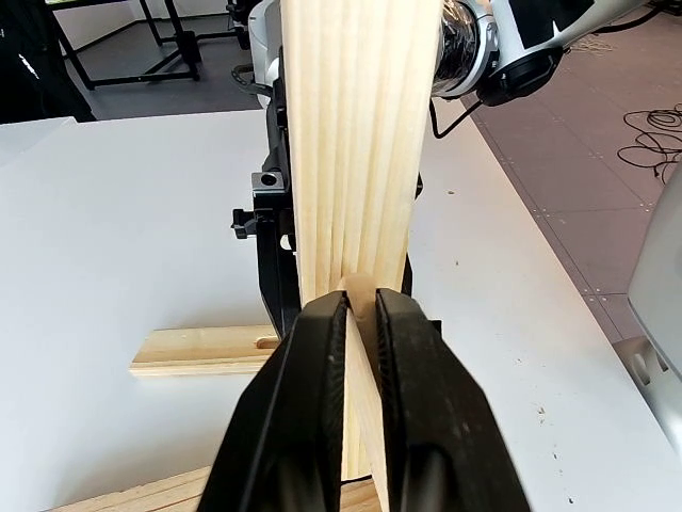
**camera to the spot at (346, 274) distance pls
Use millimetres. No need to be exact.**
Approximately 112 mm

**camera to the spot at (578, 387) distance pls
Use millimetres. No need to be exact.**
Approximately 233 mm

**camera to the spot at (646, 243) distance pls
Use millimetres. No need to be exact.**
Approximately 223 mm

